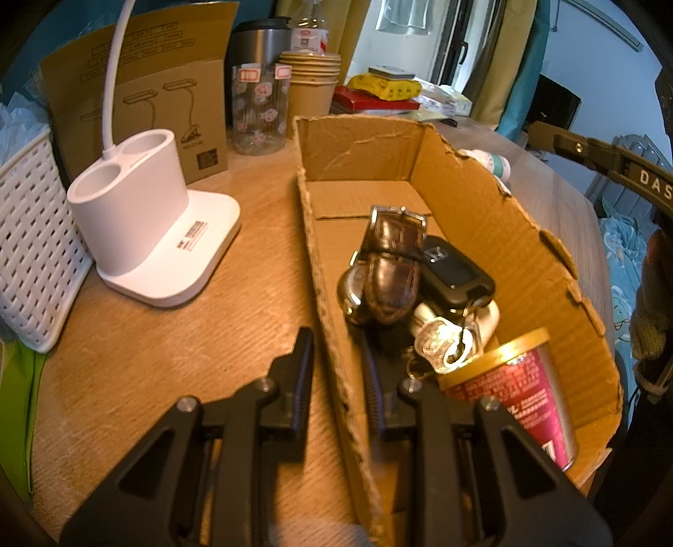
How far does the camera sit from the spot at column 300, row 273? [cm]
about 16.5 cm
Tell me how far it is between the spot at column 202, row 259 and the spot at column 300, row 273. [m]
about 0.063 m
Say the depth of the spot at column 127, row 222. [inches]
about 4.5 in
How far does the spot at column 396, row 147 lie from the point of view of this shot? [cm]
about 21.4 cm
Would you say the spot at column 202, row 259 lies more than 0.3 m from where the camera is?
nope
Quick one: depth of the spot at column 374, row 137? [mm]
about 205 mm
